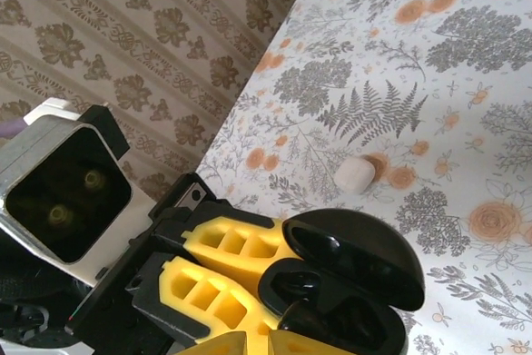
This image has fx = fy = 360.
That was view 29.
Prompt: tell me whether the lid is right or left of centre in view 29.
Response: right

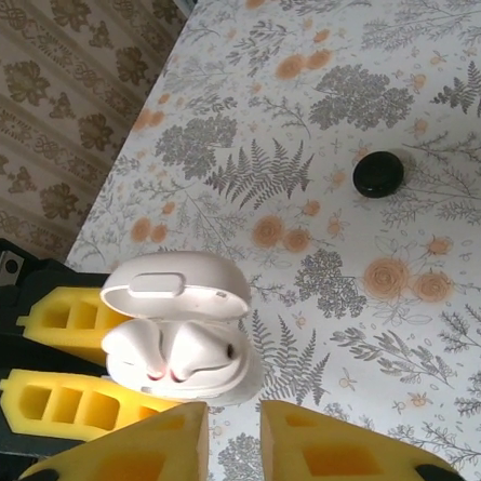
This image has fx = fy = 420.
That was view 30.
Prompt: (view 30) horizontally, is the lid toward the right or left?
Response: left

